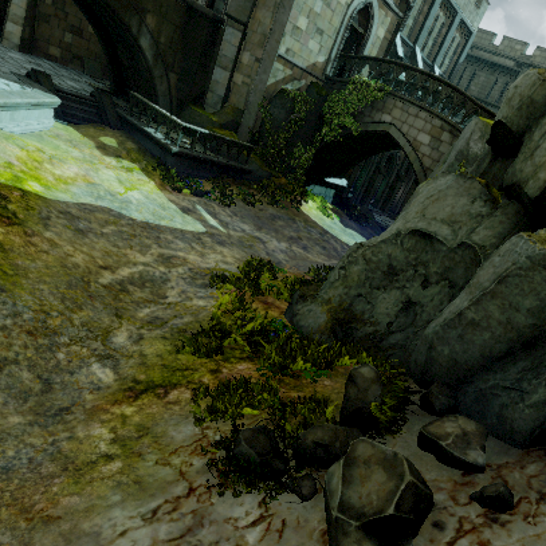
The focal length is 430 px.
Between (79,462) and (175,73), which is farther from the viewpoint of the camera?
(175,73)

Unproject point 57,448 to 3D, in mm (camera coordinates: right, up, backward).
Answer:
(-2611, -2195, -5494)

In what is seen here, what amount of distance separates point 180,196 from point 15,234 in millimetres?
7513

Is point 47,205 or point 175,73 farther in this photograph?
point 175,73

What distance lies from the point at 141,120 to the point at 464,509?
19.6 meters

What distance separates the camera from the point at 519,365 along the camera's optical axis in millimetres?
4906

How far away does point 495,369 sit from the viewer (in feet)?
17.0

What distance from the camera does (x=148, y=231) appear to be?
12.9 m

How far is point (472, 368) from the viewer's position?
550 centimetres

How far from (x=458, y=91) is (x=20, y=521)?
1984 centimetres

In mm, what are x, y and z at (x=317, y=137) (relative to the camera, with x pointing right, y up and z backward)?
(2419, 6725, -22679)

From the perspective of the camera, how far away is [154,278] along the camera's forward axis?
35.3 feet

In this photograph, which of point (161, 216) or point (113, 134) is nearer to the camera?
point (161, 216)

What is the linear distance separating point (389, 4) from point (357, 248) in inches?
749

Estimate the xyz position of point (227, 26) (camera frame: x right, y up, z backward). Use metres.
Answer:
(-1.75, 10.53, -20.62)

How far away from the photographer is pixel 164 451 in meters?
5.40

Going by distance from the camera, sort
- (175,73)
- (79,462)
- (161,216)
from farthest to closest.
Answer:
(175,73) > (161,216) > (79,462)

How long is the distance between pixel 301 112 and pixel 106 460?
19106 millimetres

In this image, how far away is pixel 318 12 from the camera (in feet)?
67.5

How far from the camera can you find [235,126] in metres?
21.3

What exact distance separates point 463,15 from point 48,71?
88.5ft

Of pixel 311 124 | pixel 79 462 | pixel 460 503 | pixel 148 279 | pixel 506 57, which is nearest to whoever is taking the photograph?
pixel 460 503

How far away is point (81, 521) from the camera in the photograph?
444 cm
